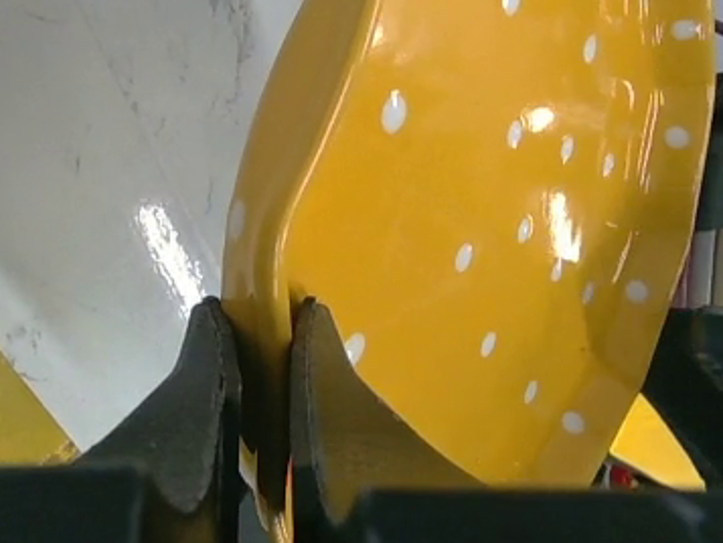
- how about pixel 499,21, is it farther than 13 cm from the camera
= yes
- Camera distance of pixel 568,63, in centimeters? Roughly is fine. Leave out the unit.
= 20
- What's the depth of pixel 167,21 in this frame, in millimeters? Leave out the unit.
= 241
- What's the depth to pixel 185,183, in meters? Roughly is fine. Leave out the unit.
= 0.26
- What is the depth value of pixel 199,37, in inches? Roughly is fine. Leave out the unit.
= 10
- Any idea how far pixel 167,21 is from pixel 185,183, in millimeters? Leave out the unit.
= 54
